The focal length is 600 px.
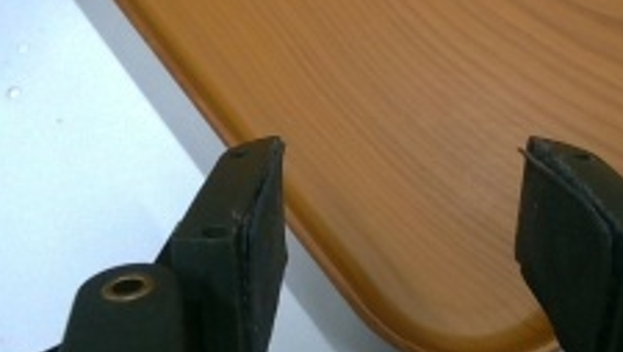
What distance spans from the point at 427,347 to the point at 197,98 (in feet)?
0.276

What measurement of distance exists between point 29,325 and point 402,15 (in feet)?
0.423

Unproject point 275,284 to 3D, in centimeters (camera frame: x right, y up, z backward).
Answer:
(-0.5, -1.6, -9.1)

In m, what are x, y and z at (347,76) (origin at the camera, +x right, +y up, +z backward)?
(0.010, 0.028, -0.169)

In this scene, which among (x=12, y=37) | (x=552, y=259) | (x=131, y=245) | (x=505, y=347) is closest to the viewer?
(x=552, y=259)

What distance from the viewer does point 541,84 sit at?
164mm

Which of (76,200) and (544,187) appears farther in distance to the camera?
(76,200)

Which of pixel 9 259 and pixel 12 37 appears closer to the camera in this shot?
pixel 9 259

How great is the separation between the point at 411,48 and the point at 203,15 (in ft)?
0.204

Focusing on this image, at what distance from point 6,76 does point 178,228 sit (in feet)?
0.422

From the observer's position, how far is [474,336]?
0.138 meters

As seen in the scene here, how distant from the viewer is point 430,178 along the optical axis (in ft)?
0.509

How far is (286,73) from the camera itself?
0.170 metres

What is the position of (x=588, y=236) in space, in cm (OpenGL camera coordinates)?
(3.6, -0.8, -7.6)

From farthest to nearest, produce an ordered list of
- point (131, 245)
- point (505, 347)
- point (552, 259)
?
point (131, 245), point (505, 347), point (552, 259)

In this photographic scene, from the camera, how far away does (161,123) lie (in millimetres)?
168

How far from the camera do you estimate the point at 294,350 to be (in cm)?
14.3

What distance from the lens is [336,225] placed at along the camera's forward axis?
152 millimetres

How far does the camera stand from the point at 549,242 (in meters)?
0.088

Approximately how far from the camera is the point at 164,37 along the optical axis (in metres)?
0.177

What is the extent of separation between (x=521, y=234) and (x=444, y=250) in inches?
1.99

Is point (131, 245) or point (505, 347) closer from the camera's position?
point (505, 347)

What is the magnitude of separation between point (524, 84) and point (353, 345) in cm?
8.5
